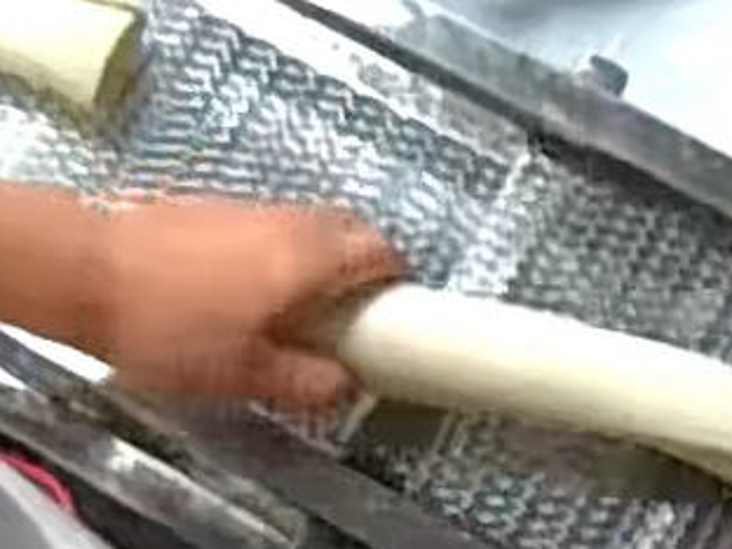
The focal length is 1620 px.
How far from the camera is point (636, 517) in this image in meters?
0.67

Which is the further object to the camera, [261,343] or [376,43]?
[376,43]

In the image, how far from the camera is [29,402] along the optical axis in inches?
32.59

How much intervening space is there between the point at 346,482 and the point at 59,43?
0.23m

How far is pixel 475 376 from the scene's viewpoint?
643 millimetres

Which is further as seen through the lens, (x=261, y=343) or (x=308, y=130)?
(x=308, y=130)

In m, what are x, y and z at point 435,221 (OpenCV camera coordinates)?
(0.031, -0.024, 0.723)

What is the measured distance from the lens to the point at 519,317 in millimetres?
652

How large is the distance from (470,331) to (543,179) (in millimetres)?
101

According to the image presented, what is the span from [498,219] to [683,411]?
0.13 meters

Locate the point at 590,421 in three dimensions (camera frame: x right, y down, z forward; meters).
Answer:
(0.089, 0.058, 0.644)

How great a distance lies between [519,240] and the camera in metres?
0.72

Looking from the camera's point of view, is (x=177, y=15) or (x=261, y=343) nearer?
(x=261, y=343)

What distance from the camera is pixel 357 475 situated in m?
0.67

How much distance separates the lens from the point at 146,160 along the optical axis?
0.73 meters

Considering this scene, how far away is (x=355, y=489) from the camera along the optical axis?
66.8 centimetres

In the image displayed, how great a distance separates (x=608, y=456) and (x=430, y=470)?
7.4cm

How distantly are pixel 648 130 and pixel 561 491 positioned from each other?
0.16 metres

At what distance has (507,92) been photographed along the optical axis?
0.72m

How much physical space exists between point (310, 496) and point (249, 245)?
11.8 cm

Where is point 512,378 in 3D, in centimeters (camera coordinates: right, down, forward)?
(5.8, 4.1, 64.4)
